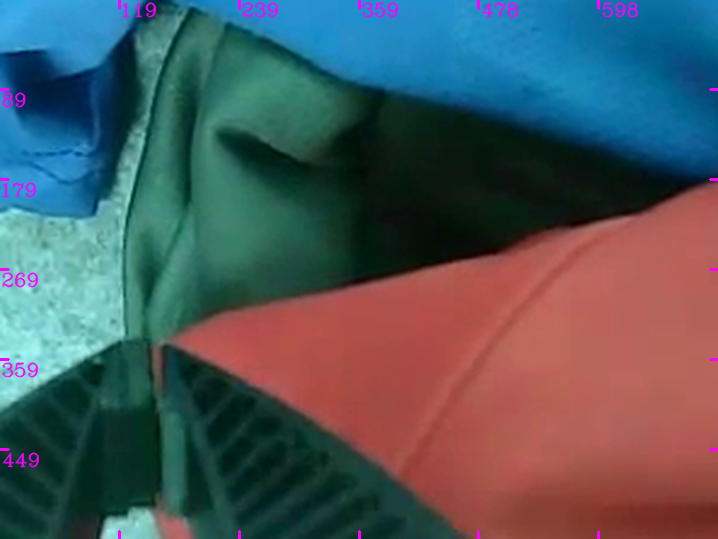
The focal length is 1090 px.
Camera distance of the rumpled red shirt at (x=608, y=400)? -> 11.2 centimetres
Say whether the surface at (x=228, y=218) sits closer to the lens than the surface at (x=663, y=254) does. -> no
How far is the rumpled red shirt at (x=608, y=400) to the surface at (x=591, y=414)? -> 0.2 centimetres
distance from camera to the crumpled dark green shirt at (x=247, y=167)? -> 15.8 centimetres
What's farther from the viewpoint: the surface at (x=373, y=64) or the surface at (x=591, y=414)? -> the surface at (x=373, y=64)
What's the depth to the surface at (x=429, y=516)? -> 9.9 centimetres
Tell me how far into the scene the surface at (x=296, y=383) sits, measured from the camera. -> 13.0 centimetres
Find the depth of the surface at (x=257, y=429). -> 11.2 centimetres
